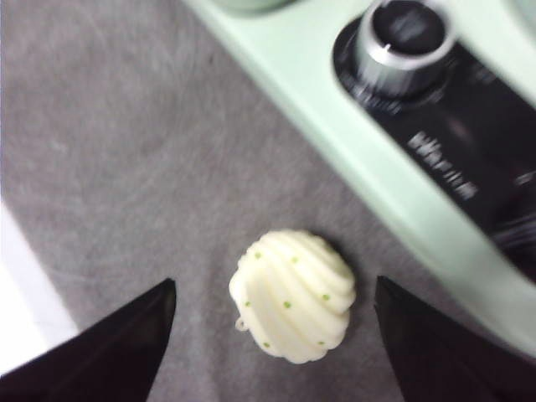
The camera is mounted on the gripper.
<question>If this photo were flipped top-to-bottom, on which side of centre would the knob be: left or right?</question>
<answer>right</answer>
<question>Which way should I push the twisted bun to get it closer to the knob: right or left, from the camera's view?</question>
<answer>right</answer>
